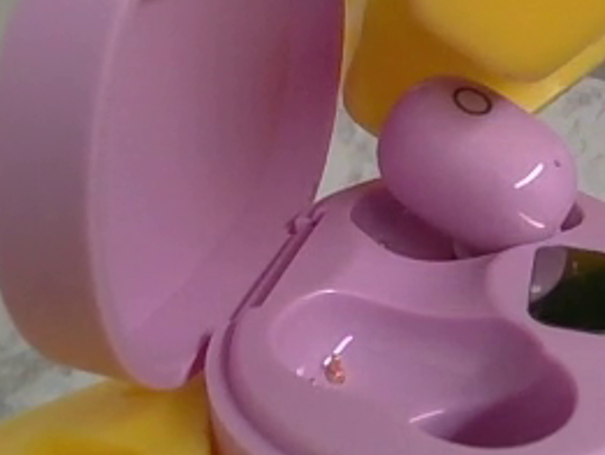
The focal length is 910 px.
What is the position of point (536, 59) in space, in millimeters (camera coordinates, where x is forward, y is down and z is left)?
(78, -15, -21)

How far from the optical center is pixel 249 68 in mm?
97

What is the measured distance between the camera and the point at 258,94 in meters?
0.100

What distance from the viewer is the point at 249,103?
99mm

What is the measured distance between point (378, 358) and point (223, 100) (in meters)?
0.031

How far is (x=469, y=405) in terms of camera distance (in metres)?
0.074

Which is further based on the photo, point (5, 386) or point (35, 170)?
point (5, 386)

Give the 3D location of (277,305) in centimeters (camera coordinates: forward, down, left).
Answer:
(8.0, 0.6, 0.2)

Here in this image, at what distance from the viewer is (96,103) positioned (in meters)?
0.055

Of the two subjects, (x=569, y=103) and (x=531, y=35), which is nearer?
(x=531, y=35)

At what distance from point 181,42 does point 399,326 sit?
32mm

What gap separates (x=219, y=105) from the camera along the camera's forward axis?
9.2 centimetres

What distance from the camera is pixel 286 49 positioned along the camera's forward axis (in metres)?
0.104

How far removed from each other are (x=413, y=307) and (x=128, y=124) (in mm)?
29

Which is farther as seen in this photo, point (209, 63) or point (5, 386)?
point (5, 386)

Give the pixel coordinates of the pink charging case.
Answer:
(443, 437)

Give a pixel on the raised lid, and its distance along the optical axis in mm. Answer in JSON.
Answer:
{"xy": [158, 126], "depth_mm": 81}

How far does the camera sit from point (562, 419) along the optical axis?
0.068 meters
